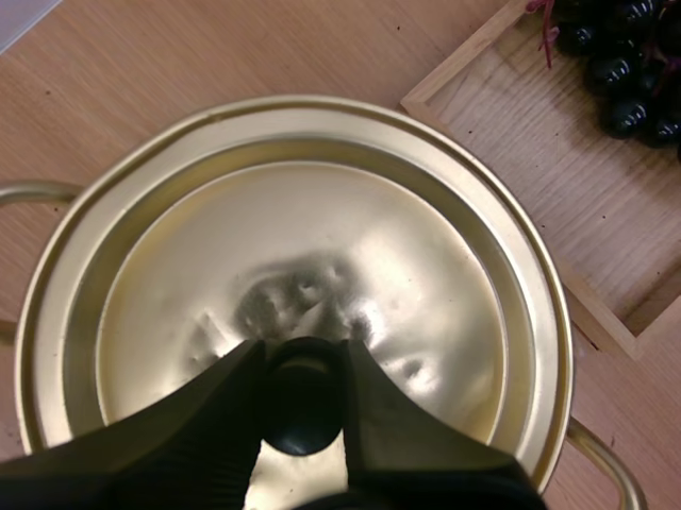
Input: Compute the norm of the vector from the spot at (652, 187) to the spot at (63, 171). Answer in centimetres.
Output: Around 28.8 cm.
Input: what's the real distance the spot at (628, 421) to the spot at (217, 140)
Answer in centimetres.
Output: Around 23.9 cm.
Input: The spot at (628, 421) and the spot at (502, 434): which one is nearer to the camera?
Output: The spot at (502, 434).
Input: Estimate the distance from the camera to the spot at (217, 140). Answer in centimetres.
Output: Around 13.1 cm.
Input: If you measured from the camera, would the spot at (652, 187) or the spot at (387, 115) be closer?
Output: The spot at (387, 115).
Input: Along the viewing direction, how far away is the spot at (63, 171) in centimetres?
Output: Around 19.5 cm.
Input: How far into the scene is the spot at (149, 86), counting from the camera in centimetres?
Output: Around 19.8 cm.
